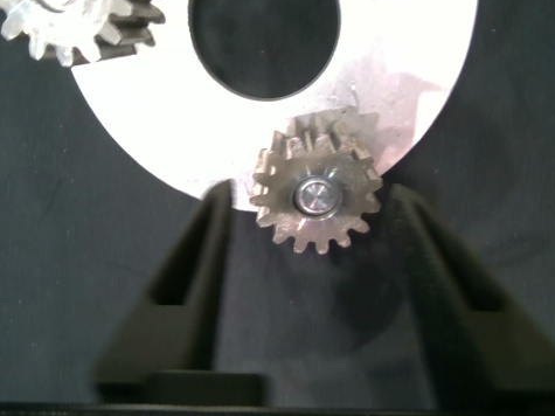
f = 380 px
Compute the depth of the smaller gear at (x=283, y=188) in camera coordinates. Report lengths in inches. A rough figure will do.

5 inches

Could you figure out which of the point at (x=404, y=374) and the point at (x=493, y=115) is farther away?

The point at (x=404, y=374)

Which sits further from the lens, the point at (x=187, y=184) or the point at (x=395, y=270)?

The point at (x=395, y=270)

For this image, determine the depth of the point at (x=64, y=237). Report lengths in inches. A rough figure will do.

7 inches

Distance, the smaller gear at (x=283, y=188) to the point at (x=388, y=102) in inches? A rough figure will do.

2 inches

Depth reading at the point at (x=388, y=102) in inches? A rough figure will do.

5 inches

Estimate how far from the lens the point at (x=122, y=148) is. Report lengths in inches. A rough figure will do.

6 inches

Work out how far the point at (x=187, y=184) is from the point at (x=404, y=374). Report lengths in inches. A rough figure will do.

6 inches

